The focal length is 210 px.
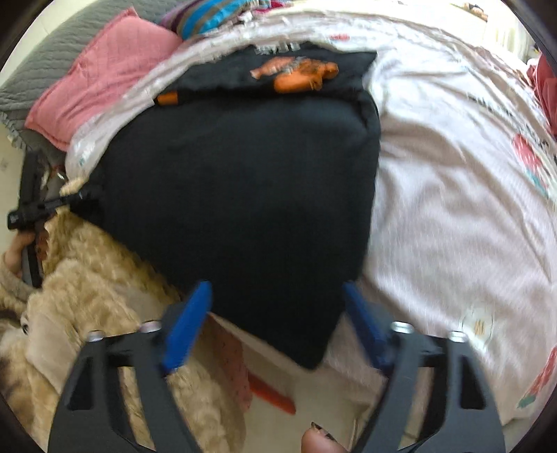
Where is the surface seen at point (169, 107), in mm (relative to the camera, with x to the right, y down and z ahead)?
(-177, -200, 277)

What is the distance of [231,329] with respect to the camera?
0.525 feet

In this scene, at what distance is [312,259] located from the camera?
12.9 cm

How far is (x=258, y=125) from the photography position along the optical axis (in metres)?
0.197

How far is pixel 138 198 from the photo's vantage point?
0.203m

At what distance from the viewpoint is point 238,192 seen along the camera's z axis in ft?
0.533

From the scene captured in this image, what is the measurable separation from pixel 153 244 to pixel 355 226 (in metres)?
0.176

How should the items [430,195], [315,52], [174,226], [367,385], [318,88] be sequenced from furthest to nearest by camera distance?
[315,52]
[318,88]
[174,226]
[430,195]
[367,385]

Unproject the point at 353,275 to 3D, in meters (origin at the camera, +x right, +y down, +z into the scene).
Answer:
(0.044, 0.027, 0.117)

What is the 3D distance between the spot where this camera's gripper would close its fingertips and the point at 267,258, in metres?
0.021

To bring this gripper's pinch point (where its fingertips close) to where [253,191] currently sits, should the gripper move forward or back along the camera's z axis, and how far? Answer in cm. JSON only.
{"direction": "forward", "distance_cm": 3.0}

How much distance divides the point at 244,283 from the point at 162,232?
0.317 feet

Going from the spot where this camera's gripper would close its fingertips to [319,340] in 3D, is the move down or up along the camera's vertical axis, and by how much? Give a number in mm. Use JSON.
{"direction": "down", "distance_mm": 31}

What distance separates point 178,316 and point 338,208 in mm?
110

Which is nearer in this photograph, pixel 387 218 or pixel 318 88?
pixel 387 218

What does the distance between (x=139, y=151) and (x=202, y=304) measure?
254 millimetres

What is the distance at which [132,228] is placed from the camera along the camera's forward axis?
196 millimetres

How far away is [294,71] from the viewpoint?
224 mm

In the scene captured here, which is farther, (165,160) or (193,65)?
(193,65)

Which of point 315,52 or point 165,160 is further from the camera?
point 315,52

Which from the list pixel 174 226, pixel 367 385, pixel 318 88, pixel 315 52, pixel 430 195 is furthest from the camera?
pixel 315 52

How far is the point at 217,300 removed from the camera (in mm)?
147

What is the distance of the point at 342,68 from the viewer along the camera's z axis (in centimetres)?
23.1

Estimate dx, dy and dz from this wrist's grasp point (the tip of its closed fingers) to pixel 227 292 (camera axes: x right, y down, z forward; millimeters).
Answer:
(-37, 8, 15)

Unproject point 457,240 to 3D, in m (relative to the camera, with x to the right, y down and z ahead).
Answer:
(0.125, 0.008, 0.108)

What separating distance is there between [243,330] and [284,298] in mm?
40

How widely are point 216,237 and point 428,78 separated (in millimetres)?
383
